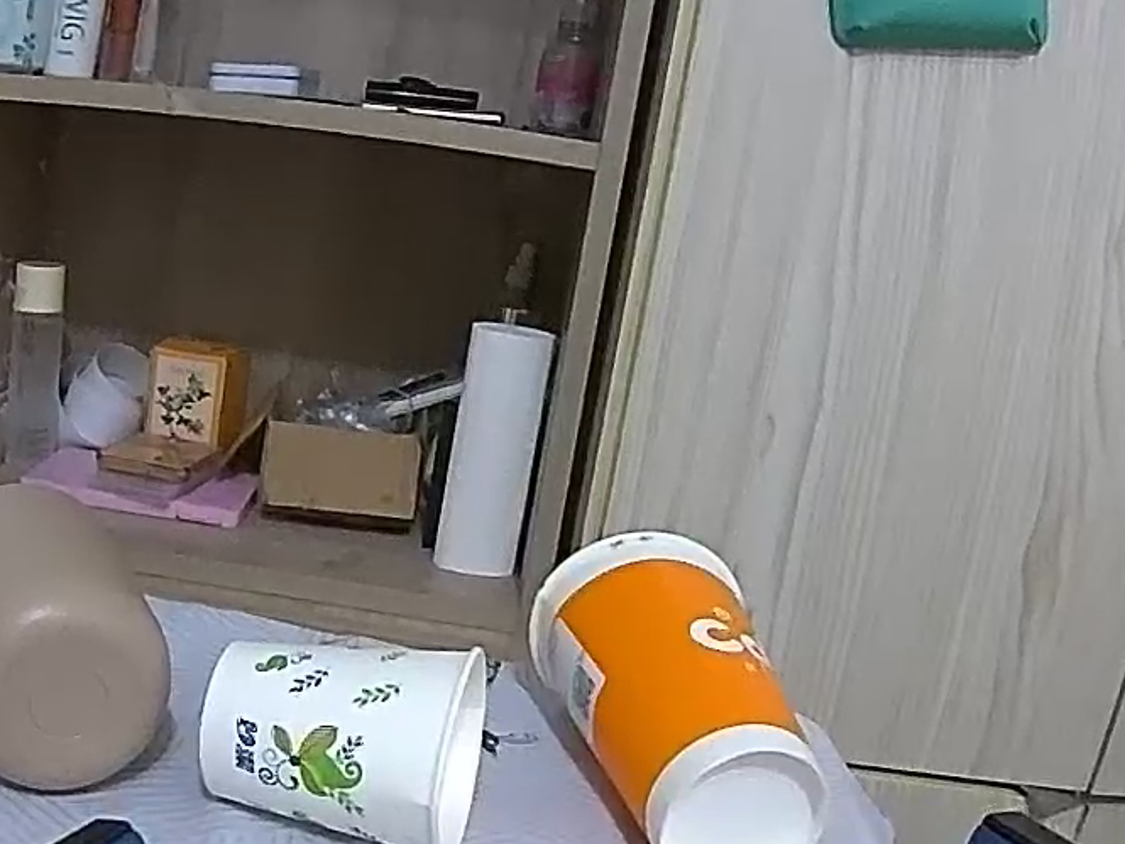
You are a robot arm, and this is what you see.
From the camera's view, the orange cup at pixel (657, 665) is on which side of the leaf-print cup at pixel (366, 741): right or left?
right
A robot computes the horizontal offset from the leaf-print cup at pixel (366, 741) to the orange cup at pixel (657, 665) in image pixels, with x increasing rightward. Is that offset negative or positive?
positive
